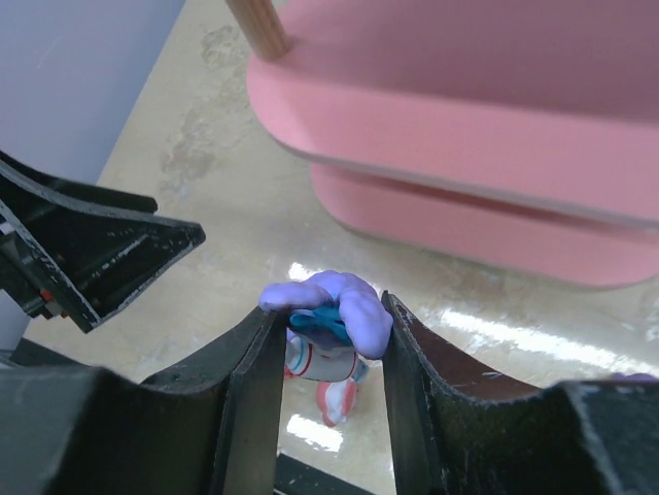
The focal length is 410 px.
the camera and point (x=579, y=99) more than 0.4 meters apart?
no
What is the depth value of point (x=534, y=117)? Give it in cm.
26.0 centimeters
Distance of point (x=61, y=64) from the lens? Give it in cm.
54.7 centimeters
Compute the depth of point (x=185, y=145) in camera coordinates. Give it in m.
0.581 meters
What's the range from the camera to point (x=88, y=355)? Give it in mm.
518 millimeters
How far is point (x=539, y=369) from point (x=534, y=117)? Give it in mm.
249 millimeters
